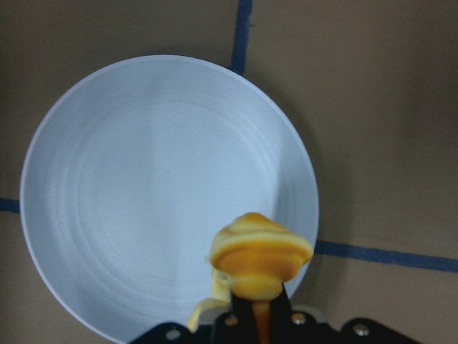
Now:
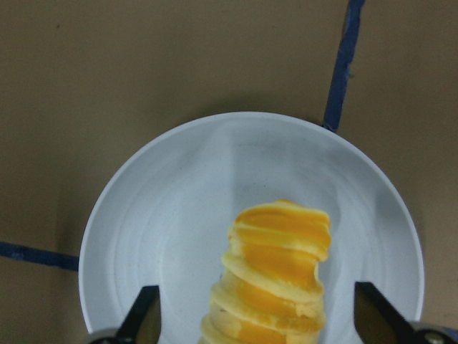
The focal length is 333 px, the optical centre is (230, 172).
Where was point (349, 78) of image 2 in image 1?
[250, 27]
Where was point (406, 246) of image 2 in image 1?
[299, 168]
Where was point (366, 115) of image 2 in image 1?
[266, 60]
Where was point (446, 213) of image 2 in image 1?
[342, 144]
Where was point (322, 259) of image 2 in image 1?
moved
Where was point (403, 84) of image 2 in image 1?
[296, 31]
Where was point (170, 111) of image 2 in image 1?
[94, 63]
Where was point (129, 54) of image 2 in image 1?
[56, 14]
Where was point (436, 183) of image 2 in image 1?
[330, 117]
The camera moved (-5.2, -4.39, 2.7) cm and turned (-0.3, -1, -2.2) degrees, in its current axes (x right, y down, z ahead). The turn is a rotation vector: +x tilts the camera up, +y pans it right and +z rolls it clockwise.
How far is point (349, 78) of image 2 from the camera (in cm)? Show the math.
Same point in image 1: (250, 27)
Lens distortion: small
Without the rotation = (250, 27) rotated by (0.3, 1, 2.2) degrees = (261, 26)
Parallax in x = 261 - 349 = -88 px
Pixels from centre = 261 - 230 = 31 px
Depth = (focal length * move right - pixels from centre * move ahead) / parallax = (333 * (-5.2) - 31 * 2.7) / (-88) = (-1731.6 - 83.7) / (-88) = -1815.3 / (-88) = 20.6 cm
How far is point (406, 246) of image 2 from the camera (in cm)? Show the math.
Same point in image 1: (299, 168)
Lens distortion: small
Without the rotation = (299, 168) rotated by (0.3, 1, 2.2) degrees = (305, 169)
Parallax in x = 305 - 406 = -101 px
Pixels from centre = 305 - 230 = 75 px
Depth = (focal length * move right - pixels from centre * move ahead) / parallax = (333 * (-5.2) - 75 * 2.7) / (-101) = (-1731.6 - 202.5) / (-101) = -1934.1 / (-101) = 19.1 cm
